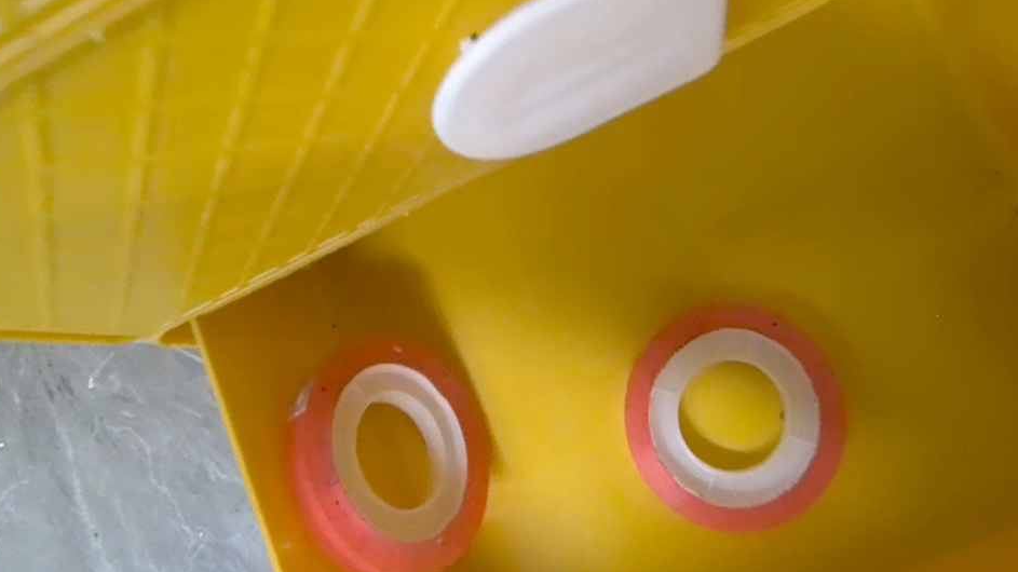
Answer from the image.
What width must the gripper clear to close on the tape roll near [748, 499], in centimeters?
About 5.2 centimeters, judging by the image.

